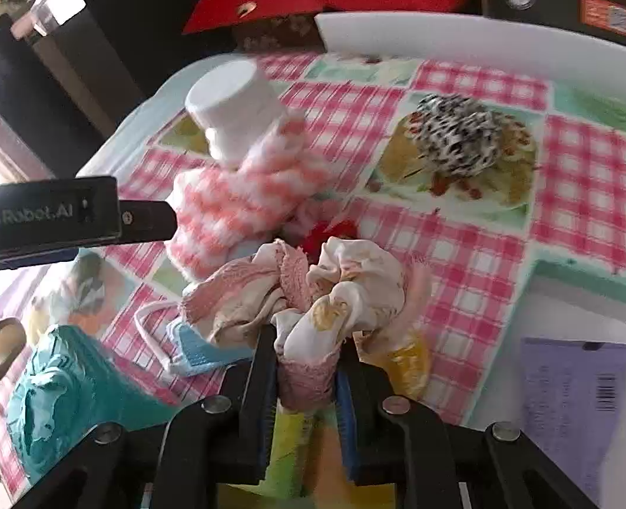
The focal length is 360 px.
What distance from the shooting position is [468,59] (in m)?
0.315

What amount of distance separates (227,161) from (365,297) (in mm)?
140

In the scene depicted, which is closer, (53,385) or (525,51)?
(53,385)

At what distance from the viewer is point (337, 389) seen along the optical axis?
9.8 cm

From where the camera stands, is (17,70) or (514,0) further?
(17,70)

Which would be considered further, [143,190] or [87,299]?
[143,190]

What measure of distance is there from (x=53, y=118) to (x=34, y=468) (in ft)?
2.193

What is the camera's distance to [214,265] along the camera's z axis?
20.1 cm

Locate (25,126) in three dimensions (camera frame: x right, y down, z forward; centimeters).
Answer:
(-53.3, -23.2, 48.2)

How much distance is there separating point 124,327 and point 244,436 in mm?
213

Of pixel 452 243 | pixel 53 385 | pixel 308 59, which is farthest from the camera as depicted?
pixel 308 59

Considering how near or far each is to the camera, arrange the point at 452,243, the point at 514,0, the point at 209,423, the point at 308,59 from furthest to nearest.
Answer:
the point at 308,59 > the point at 514,0 > the point at 452,243 > the point at 209,423

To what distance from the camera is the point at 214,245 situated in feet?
0.654

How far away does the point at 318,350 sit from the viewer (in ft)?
0.334

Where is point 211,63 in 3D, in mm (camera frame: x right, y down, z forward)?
(-143, -270, 448)

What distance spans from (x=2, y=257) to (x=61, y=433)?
81 millimetres

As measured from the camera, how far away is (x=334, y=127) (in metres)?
0.288

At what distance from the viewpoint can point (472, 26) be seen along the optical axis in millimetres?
286

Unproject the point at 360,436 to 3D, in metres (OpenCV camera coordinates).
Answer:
(0.011, 0.041, 0.073)

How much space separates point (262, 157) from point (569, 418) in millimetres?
203

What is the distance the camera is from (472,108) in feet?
0.725

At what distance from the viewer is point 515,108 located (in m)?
0.238

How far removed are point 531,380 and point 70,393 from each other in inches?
7.72
